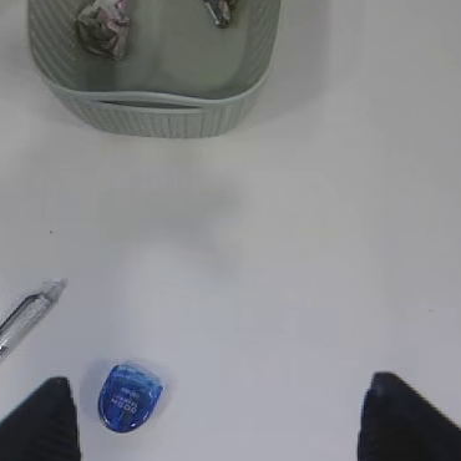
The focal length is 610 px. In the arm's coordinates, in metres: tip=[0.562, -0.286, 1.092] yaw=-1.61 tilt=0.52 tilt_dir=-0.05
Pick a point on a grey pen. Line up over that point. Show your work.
Grey pen: pixel (38, 303)
Going straight down, the gripper lands at: (203, 341)
Error right in the image ≈ -0.112 m
Error up in the image ≈ 0.027 m
Image right, in the arm's axes = (cos(yaw), sin(yaw)) = (cos(-1.61), sin(-1.61)) = (-0.039, -0.999)
Image up, in the arm's axes = (-sin(yaw), cos(yaw)) = (0.999, -0.039)
Move = error right × image right + error up × image up = -0.112 × (-0.039, -0.999) + 0.027 × (0.999, -0.039) = (0.031, 0.111) m
New position = tip + move = (0.562, -0.286) + (0.031, 0.111) = (0.593, -0.175) m
Distance to move = √(0.031² + 0.111²) = 0.115 m
Lined up already (within 0.02 m)? 0.115 ≥ 0.02, so no
